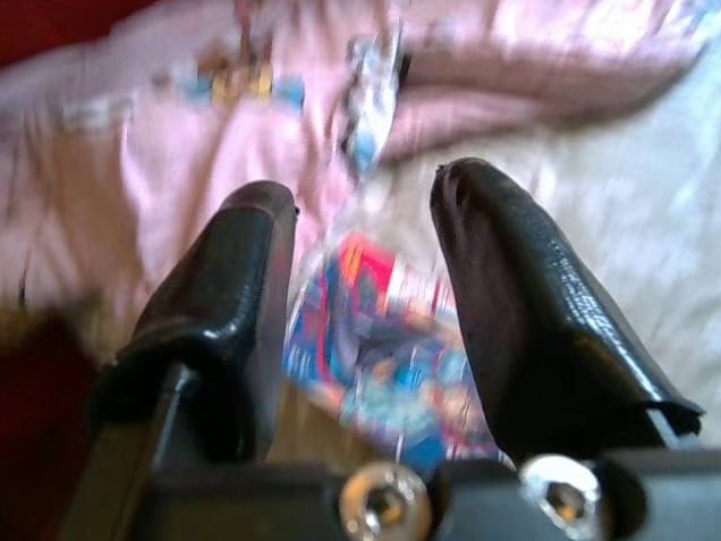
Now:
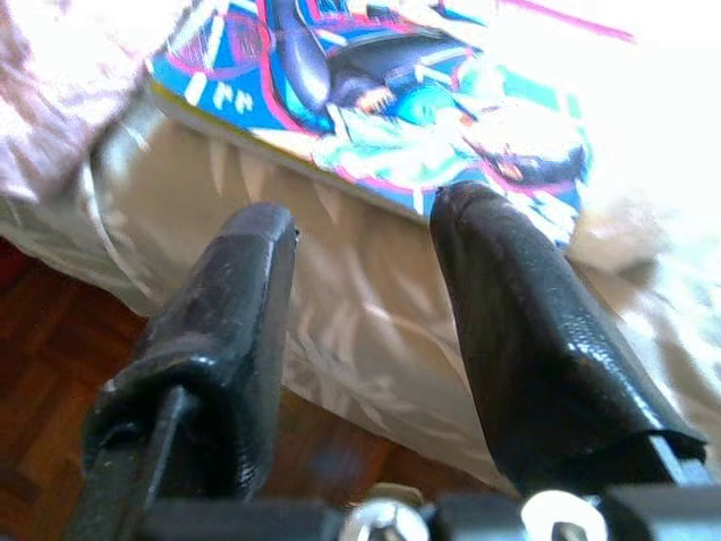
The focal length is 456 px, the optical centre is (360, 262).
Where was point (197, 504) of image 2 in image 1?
on the gripper
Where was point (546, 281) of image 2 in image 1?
on the gripper
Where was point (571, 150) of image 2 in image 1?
hidden
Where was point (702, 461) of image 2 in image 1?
on the gripper
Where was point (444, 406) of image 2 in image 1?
out of view
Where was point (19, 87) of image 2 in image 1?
hidden
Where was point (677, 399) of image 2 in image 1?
out of view
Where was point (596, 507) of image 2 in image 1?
on the gripper
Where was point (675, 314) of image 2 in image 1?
out of view
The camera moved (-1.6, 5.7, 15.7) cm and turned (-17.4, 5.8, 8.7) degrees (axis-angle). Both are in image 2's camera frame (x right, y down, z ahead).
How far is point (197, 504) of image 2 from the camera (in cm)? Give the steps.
Match in image 1: it moves with the camera, so can't triangulate
Estimated depth ~ 5.1 cm
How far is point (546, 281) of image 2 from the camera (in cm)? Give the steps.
Match in image 1: it moves with the camera, so can't triangulate
Estimated depth ~ 6.2 cm
